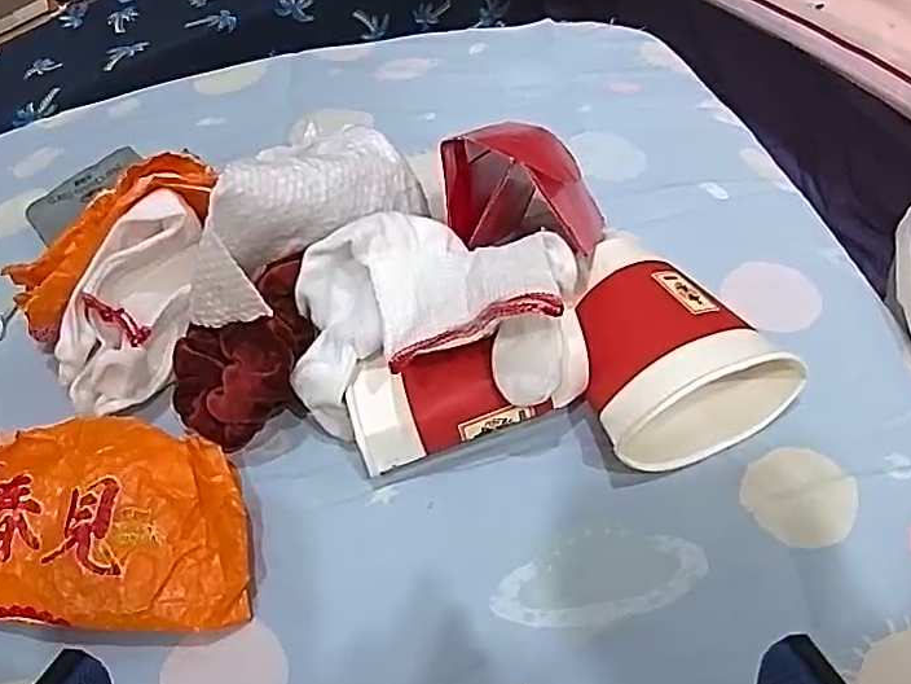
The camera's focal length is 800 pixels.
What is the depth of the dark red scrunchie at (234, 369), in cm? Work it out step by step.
Real size ≈ 3.7 cm
Edges: (230, 324), (295, 401)
Size in pixels = √((295 - 230)² + (401 - 324)²) = 101 px
Distance from the camera = focal length × real size / size in pixels = 800 × 3.7 / 101 = 29.3 cm
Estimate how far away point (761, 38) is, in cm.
62.4
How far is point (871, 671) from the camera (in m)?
0.23
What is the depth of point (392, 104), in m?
0.46
